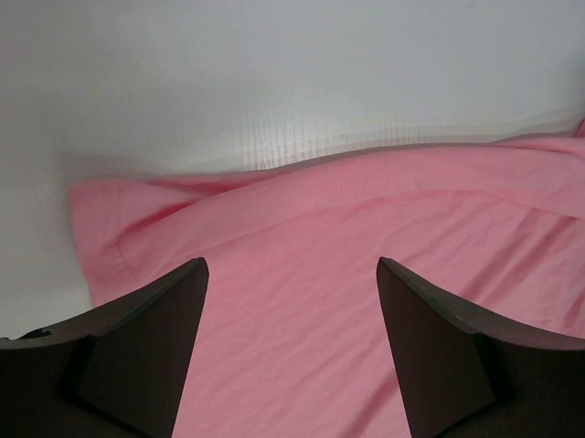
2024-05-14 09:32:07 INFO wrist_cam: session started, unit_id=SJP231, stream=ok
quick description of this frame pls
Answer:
A piece of pink fabric with a folded edge lies on a pale grey-white surface, with dark gripper fingers at the bottom of the frame.
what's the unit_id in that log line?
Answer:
SJP231
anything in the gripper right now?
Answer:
No, the jaws are open with nothing held between them.
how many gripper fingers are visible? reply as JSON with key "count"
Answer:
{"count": 2}
30 millimeters forward along the gripper axis — would that still leave it short of the cloth at pixel (x=320, y=227)?
Answer:
Yep
